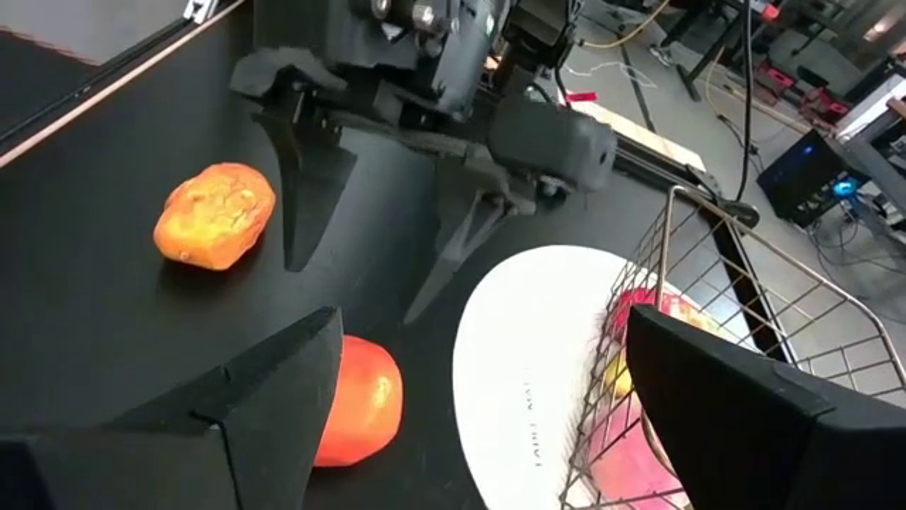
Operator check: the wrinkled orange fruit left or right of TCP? Left
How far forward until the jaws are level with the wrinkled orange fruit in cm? About 18.5 cm
